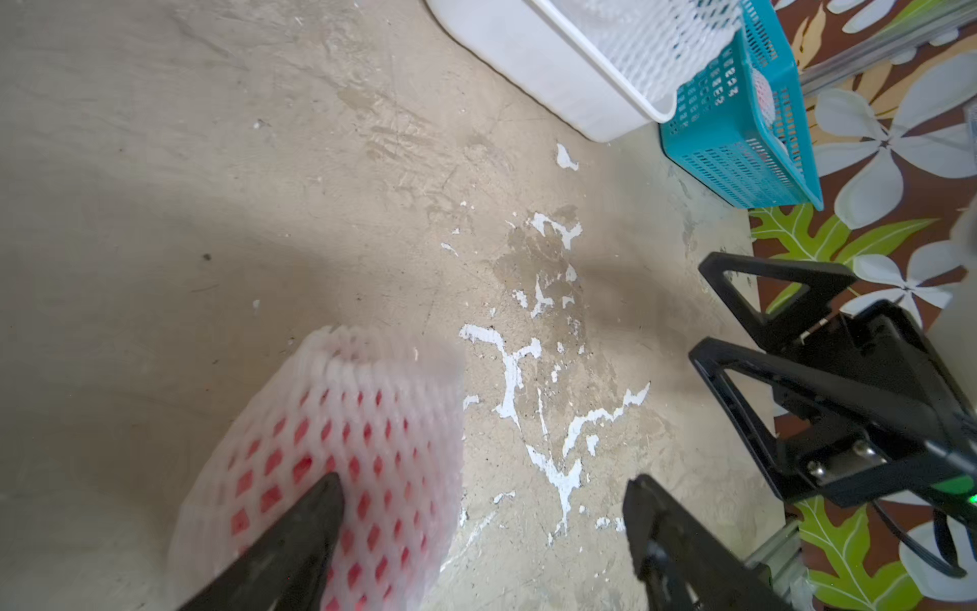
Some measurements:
| Image-frame vertical shift to point the fingers at the blue basket at <717, 138> | Up. |
| lateral correction for the blue basket at <717, 138> | Right. |
| the blue basket at <717, 138> distance from viewpoint | 38.4 centimeters. |
